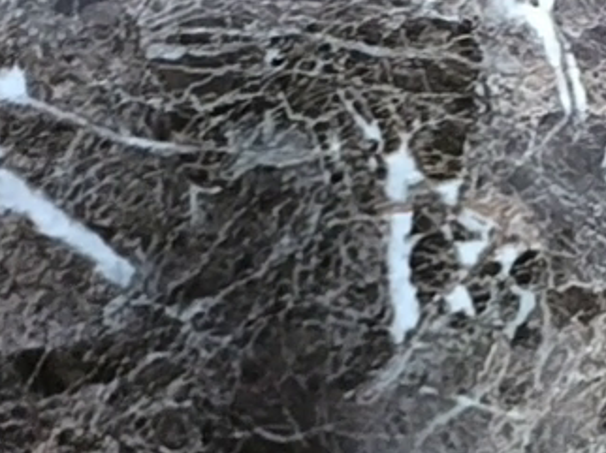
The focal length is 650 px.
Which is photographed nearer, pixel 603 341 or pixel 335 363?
pixel 335 363

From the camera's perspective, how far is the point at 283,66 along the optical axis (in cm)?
12.5

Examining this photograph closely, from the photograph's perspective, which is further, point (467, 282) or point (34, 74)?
point (467, 282)

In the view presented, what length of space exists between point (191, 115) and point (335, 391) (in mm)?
59

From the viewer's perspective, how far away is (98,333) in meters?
0.109

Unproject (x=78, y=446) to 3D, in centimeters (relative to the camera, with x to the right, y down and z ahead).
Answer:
(-4.0, 3.8, 10.5)

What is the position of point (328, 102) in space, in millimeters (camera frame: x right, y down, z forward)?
(5, -25, 127)

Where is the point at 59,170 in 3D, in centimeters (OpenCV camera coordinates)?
(-4.3, -1.0, 10.9)

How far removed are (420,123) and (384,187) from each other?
1.7 centimetres

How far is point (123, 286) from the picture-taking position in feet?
0.364

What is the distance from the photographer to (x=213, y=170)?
0.118 m

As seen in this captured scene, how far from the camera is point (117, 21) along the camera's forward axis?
11.5 centimetres

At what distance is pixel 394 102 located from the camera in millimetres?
132

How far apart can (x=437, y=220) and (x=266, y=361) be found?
4.6cm

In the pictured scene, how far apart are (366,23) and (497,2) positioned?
0.121ft

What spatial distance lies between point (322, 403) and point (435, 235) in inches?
1.63

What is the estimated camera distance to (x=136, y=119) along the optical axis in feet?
0.375

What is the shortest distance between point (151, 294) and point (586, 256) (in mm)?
101

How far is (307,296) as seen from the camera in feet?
0.400

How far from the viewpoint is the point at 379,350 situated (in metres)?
0.125
